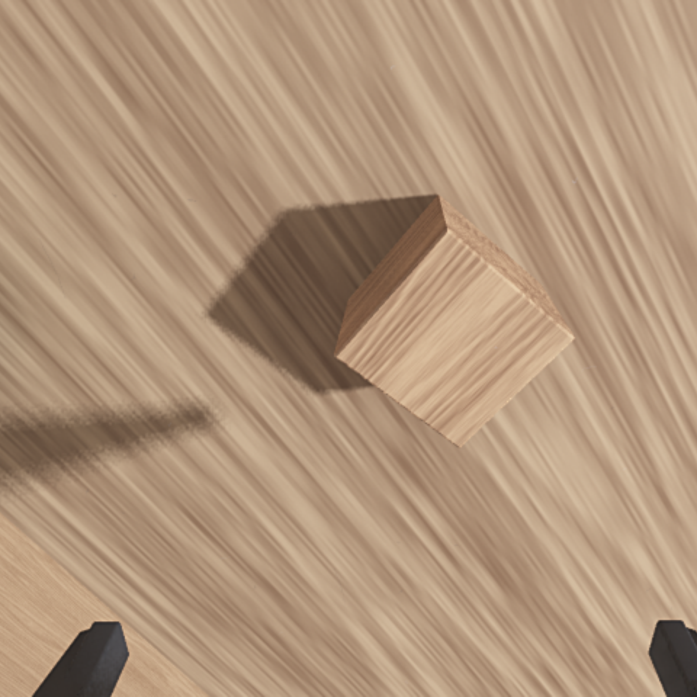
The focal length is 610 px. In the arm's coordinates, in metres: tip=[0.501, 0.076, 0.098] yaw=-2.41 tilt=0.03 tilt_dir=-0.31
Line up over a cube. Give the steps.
Cube: pixel (450, 325)
Going straight down, the gripper lands at: (399, 369)
Error right in the picture ≈ 0.014 m
Error up in the picture ≈ 0.038 m
Picture right, in the arm's axes = (cos(yaw), sin(yaw)) = (cos(-2.41), sin(-2.41)) = (-0.744, -0.668)
Picture up, in the arm's axes = (-sin(yaw), cos(yaw)) = (0.668, -0.744)
Move = error right × picture right + error up × picture up = 0.014 × (-0.744, -0.668) + 0.038 × (0.668, -0.744) = (0.015, -0.038) m
Goal = tip + move = (0.501, 0.076) + (0.015, -0.038) = (0.516, 0.038) m
Length of the move = √(0.015² + (-0.038)²) = 0.041 m
Lined up already (within 0.02 m)? 0.041 ≥ 0.02, so no
